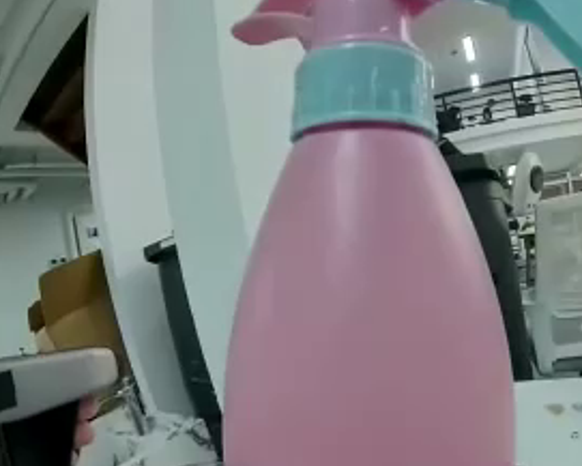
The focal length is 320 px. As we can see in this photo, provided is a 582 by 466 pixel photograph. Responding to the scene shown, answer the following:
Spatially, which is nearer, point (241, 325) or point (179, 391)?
point (241, 325)

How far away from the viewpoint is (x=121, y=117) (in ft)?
4.990

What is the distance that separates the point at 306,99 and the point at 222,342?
681mm

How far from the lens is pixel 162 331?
1416mm

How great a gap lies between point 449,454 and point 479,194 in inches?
33.40

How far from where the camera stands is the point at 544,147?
4201 mm

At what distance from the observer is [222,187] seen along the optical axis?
25.70 inches

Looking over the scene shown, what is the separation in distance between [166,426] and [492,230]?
3.336ft

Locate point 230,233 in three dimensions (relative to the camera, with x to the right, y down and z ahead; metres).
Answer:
(-0.115, -0.001, 0.643)

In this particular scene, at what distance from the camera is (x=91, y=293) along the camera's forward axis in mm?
1425

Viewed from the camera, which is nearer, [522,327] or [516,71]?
[522,327]

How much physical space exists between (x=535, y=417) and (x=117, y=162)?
1742 millimetres

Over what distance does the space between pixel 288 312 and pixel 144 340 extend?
1.528 meters

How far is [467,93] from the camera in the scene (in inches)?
208.51

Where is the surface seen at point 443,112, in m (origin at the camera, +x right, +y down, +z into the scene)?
(2.644, -2.317, 5.532)

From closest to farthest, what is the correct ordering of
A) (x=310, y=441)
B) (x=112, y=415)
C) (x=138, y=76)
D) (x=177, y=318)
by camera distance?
(x=310, y=441) → (x=112, y=415) → (x=177, y=318) → (x=138, y=76)

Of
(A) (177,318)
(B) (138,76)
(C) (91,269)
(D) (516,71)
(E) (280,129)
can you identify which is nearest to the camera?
(E) (280,129)

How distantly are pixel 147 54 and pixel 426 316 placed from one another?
200.5cm

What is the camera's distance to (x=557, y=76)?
13.397 ft

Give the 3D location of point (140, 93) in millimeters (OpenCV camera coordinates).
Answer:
(-741, -692, 1598)

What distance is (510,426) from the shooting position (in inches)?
1.77

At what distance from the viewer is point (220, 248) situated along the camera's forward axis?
66.3cm

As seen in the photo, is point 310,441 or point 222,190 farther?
point 222,190
